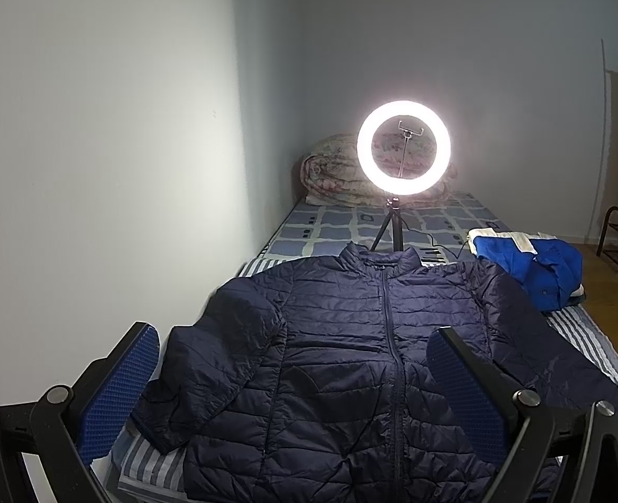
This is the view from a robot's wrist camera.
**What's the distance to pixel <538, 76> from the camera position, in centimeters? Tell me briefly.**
The distance from the camera to pixel <538, 76> is 137.6 cm.

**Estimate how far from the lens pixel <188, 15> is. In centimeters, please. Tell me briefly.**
From the viewpoint of this photo, pixel <188, 15> is 47.5 cm away.

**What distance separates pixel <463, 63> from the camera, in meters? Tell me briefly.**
Pixel <463, 63> appears at a camera distance of 1.440 m.

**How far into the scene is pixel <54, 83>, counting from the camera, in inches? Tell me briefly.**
Seen from the camera, pixel <54, 83> lies at a depth of 9.6 in.

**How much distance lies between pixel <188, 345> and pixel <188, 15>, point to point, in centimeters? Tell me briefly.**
Between pixel <188, 345> and pixel <188, 15>, the distance is 62.9 cm.

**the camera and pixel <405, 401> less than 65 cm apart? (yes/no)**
Yes.

